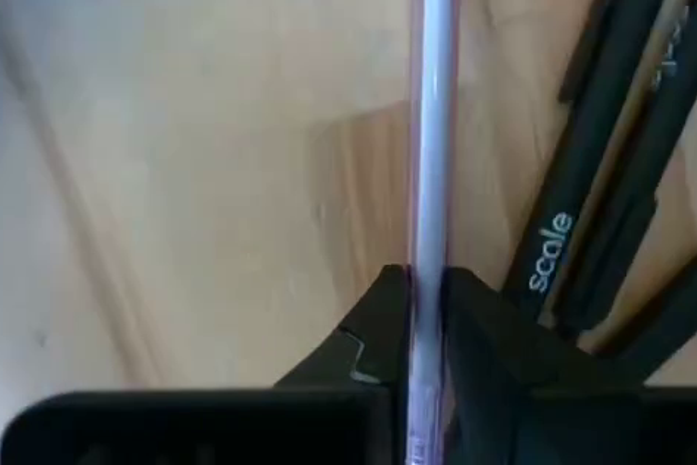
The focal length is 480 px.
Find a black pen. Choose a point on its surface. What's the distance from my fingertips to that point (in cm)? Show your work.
Where the fingertips would meet: pixel (427, 287), depth: about 11.0 cm
Black pen: pixel (603, 259), depth: about 11.3 cm
Ahead = object depth - fingertip depth = 11.3 - 11.0 = 0.3 cm
Right of the fingertips: about 4.3 cm
Down from the fingertips: about -0.6 cm
Distance = sqrt(ahead^2 + right^2 + down^2) = sqrt(0.3^2 + 4.3^2 + (-0.6)^2) = 4.4 cm
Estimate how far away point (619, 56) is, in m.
0.103
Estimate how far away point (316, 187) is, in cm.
11.6
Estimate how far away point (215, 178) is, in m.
0.115
